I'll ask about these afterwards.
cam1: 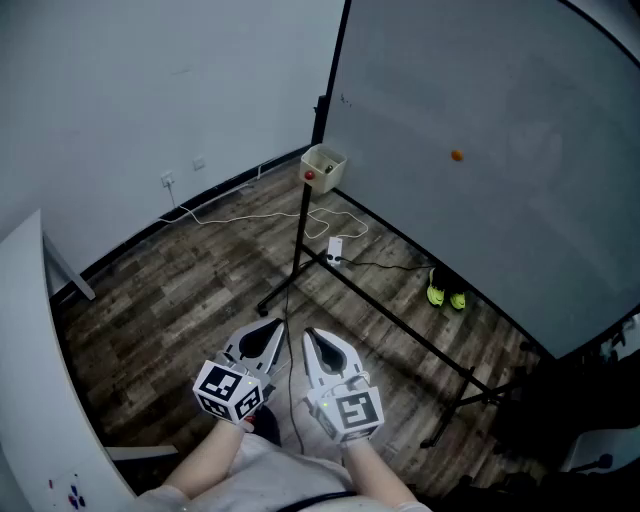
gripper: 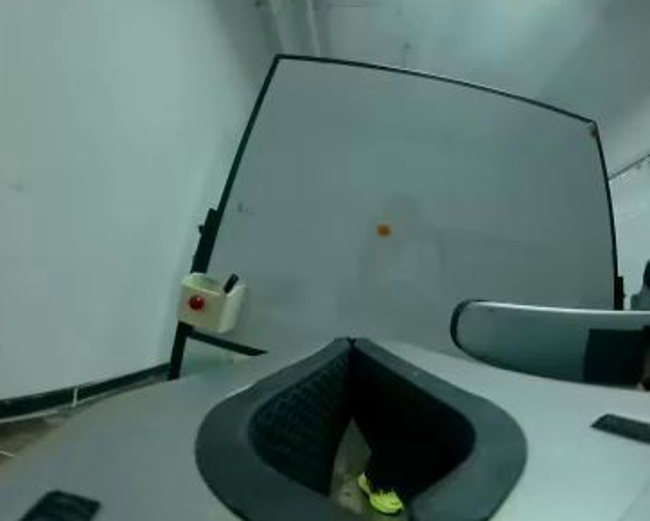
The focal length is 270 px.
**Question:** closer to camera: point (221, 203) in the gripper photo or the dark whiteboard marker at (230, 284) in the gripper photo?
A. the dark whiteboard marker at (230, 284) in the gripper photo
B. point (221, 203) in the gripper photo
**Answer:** A

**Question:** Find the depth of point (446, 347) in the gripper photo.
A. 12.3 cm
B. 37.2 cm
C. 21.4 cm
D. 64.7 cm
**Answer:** D

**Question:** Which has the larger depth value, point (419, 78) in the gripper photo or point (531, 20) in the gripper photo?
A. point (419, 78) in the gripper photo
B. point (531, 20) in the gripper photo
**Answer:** B

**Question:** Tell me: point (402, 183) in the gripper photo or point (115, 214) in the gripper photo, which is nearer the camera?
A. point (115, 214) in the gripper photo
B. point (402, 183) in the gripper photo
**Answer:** B

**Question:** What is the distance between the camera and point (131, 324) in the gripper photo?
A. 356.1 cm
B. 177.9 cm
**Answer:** B

